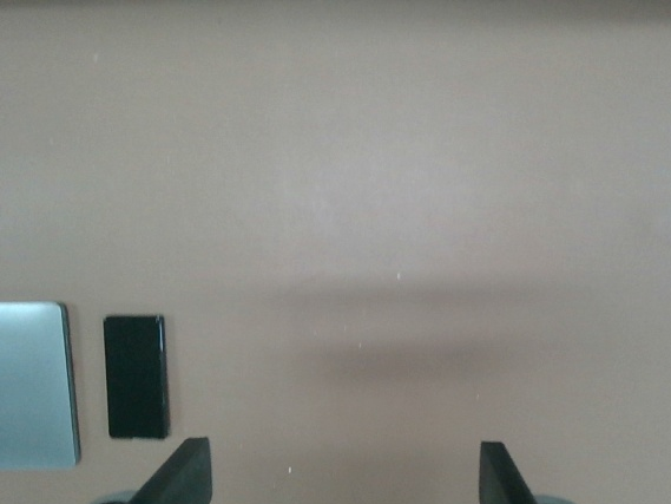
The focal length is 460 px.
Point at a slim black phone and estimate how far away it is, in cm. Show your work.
Pixel: (135, 339)
Opposite edges: (133, 316), (139, 437)
Size in pixels = sqrt((139 - 133)^2 + (437 - 316)^2) = 121 px
Physical size: about 15.4 cm
Distance from the camera = focal length * physical size / size in pixels = 460 * 15.4 / 121 = 58.5 cm
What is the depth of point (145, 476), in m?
0.586
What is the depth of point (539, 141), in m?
0.537
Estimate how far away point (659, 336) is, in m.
0.563
